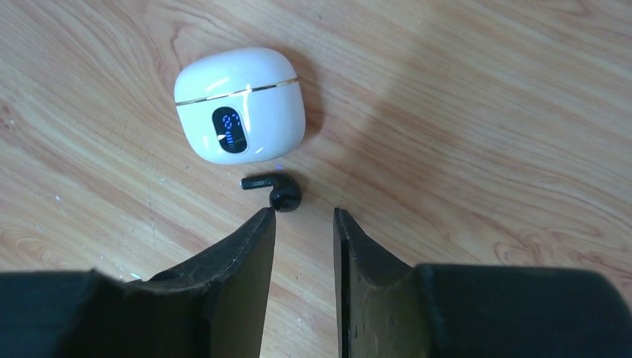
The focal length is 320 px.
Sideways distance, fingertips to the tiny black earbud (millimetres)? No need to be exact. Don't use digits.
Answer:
Left: six millimetres
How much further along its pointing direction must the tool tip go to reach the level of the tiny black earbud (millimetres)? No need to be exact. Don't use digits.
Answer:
Five millimetres
